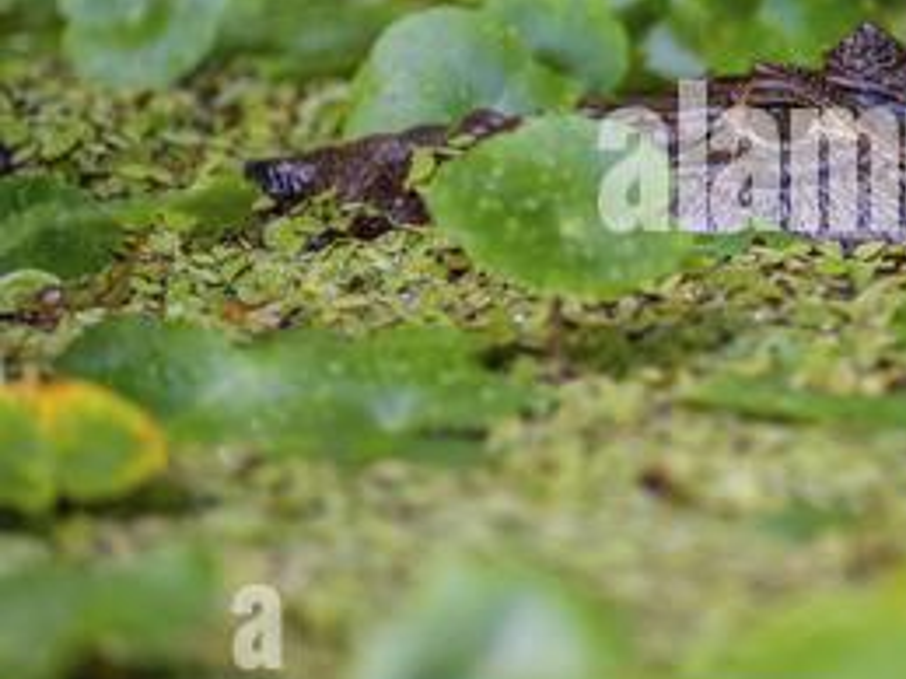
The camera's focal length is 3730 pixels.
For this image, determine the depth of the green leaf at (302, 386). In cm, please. 69.0 cm or so.
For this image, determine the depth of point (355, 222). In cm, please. 80.8 cm or so.
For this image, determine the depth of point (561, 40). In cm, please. 84.3 cm or so.
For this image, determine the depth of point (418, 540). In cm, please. 64.8 cm or so.
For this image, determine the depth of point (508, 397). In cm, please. 69.4 cm or so.
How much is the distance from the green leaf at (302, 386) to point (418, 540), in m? They're about 0.055 m apart.
